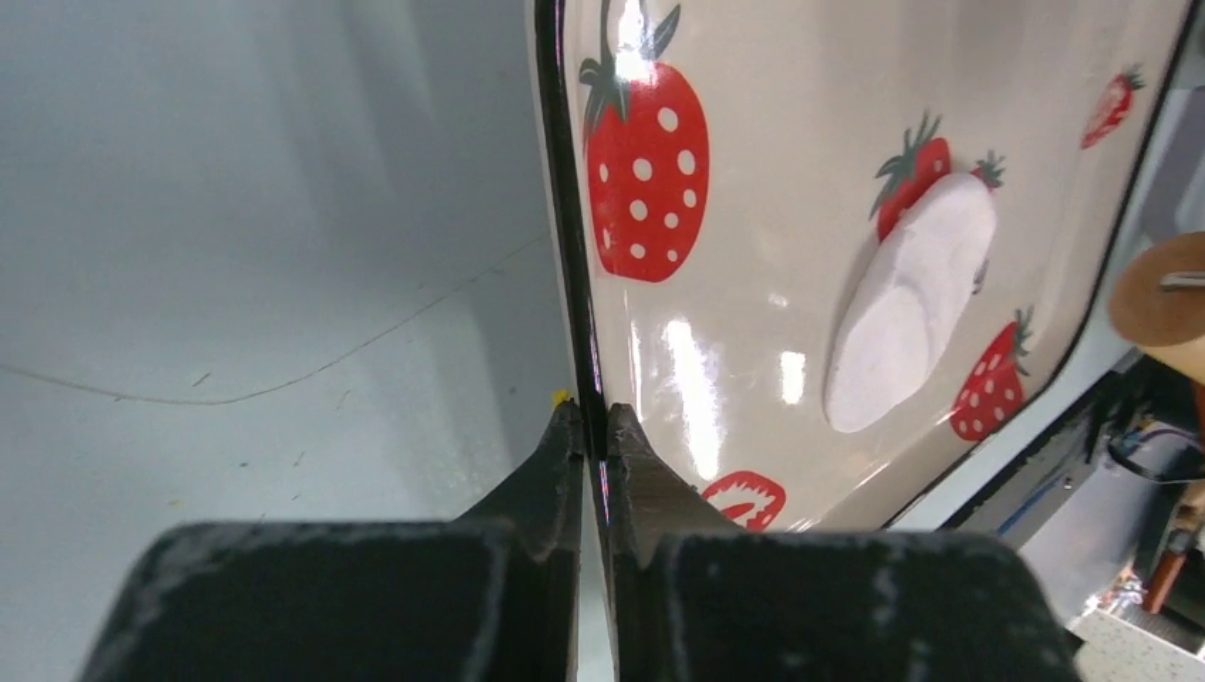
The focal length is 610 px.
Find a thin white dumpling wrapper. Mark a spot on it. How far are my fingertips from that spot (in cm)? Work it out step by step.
Where the fingertips would meet: at (600, 420), depth ≈ 14.9 cm
Thin white dumpling wrapper: at (914, 290), depth ≈ 25.4 cm
Ahead = object depth - fingertip depth = 25.4 - 14.9 = 10.5 cm
Right of the fingertips ≈ 13.0 cm
Down from the fingertips ≈ -4.0 cm
Straight-line distance = √(ahead² + right² + down²) = √(10.5² + 13.0² + (-4.0)²) = 17.2 cm
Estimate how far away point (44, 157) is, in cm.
9.9
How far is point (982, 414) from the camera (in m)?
0.356
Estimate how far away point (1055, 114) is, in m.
0.277
